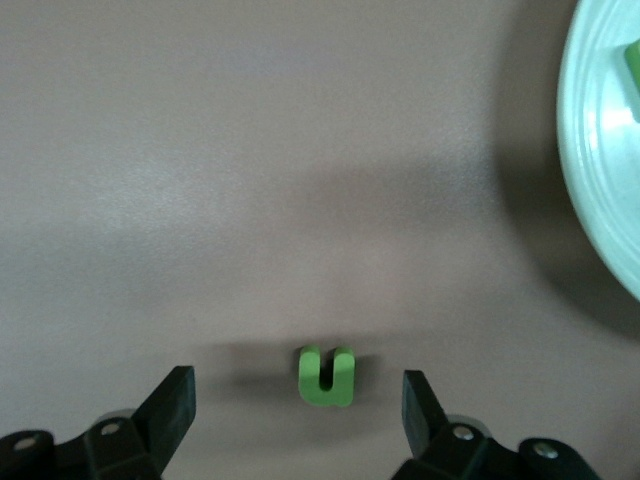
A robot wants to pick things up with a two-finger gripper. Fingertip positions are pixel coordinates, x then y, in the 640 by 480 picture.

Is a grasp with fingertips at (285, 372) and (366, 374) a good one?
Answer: Yes

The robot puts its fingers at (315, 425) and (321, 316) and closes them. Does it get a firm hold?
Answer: Yes

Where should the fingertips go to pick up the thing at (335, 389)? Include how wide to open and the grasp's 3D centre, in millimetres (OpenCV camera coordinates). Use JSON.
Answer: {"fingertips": [[275, 370], [376, 373]], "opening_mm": 44, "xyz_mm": [1, 56, 170]}

